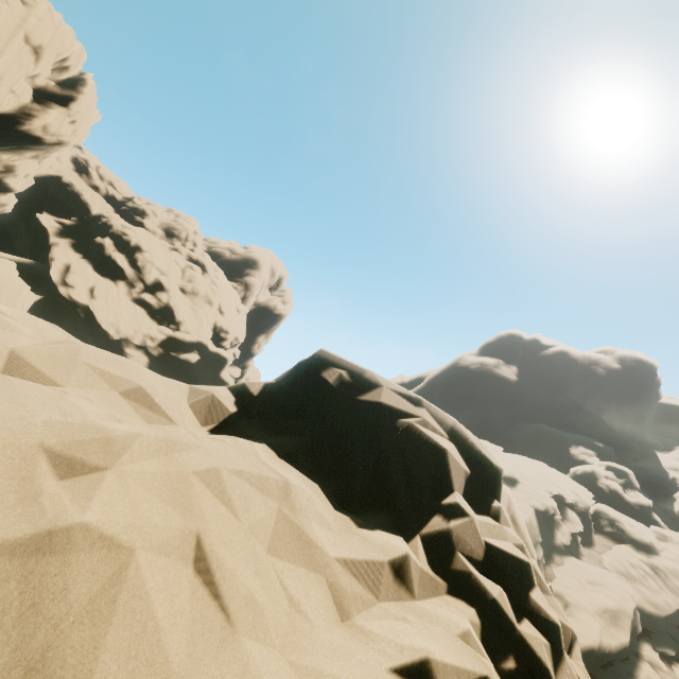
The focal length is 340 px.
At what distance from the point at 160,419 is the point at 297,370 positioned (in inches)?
79.7

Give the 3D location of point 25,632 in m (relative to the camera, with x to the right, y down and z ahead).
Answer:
(-1.33, 1.24, 1.44)

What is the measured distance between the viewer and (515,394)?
2648 inches

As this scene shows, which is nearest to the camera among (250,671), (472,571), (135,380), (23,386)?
(250,671)

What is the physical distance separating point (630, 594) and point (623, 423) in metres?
48.9

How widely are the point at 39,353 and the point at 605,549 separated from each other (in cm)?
4552

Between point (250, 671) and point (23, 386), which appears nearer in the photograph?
point (250, 671)

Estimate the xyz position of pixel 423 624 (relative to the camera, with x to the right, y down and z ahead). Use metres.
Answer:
(0.72, 2.42, 2.89)

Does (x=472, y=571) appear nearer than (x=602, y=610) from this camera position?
Yes

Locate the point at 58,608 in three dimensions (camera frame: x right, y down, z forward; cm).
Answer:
(-127, 122, 154)

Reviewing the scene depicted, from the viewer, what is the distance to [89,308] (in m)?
32.6

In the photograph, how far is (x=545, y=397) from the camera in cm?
6781

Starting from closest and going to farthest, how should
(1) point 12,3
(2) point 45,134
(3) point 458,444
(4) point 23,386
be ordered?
(4) point 23,386
(3) point 458,444
(1) point 12,3
(2) point 45,134

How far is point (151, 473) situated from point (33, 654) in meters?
0.94

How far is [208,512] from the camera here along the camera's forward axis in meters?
2.35

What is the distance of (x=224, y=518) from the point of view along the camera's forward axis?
2.43m

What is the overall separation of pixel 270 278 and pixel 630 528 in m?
71.9

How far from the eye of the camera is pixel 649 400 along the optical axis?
64875mm

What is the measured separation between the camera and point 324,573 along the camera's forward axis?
2822mm

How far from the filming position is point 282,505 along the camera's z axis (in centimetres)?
304

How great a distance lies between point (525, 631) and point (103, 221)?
2134 inches

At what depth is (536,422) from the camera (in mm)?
65375
